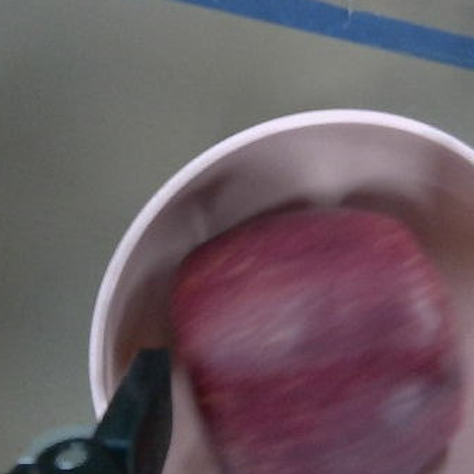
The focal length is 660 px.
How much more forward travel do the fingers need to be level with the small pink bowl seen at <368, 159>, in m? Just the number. 0.035
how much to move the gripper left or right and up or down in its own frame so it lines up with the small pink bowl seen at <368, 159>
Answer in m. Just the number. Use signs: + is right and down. [0.009, -0.048]
